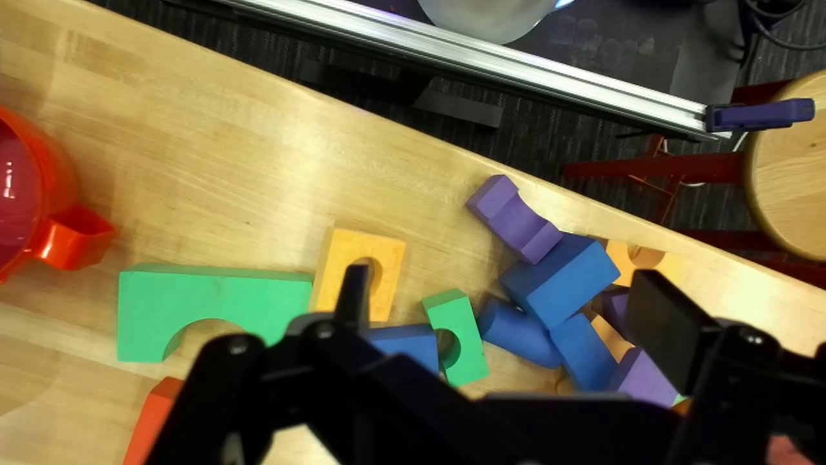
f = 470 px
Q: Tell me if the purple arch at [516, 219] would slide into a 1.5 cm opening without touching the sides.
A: Nope.
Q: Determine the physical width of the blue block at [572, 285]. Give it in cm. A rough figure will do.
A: 5 cm.
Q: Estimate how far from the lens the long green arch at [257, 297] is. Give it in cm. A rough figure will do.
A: 40 cm.
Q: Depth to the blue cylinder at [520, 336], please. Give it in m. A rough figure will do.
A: 0.42 m.
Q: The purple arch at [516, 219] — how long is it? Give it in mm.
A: 84 mm.
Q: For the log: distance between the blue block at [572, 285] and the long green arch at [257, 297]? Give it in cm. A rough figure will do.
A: 26 cm.
